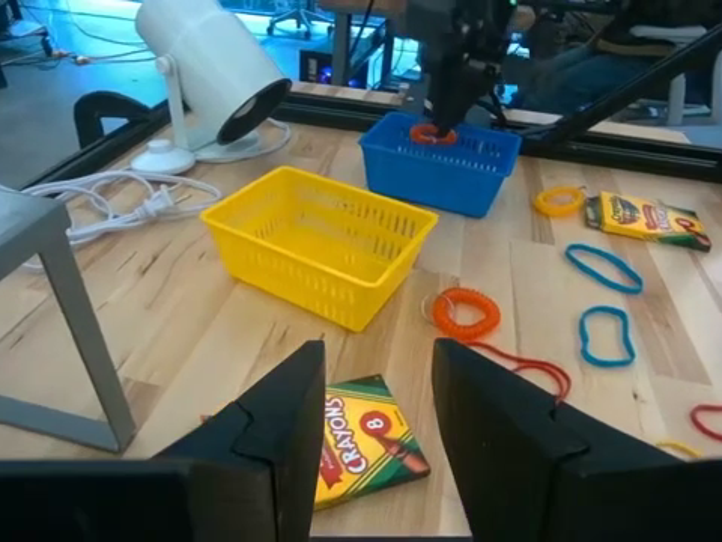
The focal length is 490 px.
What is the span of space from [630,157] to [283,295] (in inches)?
19.80

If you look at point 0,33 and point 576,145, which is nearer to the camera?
point 576,145

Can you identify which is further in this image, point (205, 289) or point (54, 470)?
point (205, 289)

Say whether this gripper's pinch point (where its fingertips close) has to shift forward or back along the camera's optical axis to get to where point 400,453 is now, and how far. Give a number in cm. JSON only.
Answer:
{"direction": "forward", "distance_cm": 15.7}

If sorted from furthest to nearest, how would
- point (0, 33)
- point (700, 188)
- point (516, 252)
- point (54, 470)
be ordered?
point (0, 33) > point (700, 188) > point (516, 252) > point (54, 470)

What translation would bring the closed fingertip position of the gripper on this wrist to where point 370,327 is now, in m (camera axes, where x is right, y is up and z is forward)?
(0.002, -0.022, 0.253)

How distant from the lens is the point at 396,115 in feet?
1.871

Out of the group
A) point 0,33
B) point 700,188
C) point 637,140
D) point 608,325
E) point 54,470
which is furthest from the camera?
point 0,33

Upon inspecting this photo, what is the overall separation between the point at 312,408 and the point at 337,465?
195mm

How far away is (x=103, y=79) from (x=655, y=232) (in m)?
3.835

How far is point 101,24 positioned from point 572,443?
15.819 feet

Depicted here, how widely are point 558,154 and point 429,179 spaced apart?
9.57 inches

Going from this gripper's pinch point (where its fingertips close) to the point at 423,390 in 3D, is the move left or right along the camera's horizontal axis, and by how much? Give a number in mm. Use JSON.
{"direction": "right", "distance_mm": 35}

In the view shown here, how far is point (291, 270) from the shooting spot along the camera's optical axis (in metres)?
0.342

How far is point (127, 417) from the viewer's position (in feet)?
0.850

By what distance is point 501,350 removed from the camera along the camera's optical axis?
355 mm

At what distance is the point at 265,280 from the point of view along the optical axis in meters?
0.370

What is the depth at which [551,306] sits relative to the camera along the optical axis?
0.400 meters

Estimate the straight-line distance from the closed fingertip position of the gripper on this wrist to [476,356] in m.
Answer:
0.022

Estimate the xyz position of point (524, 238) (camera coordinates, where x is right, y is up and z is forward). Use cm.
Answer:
(15.8, 3.1, 48.1)

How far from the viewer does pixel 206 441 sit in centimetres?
6.0

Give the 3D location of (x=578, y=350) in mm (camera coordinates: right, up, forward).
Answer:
(159, -58, 361)

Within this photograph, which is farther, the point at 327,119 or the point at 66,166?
the point at 327,119

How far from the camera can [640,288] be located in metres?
0.424

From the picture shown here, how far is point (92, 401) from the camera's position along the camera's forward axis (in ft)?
0.946

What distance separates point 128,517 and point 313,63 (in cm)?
266.8

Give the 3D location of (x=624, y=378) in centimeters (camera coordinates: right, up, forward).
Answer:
(18.2, -7.4, 34.2)
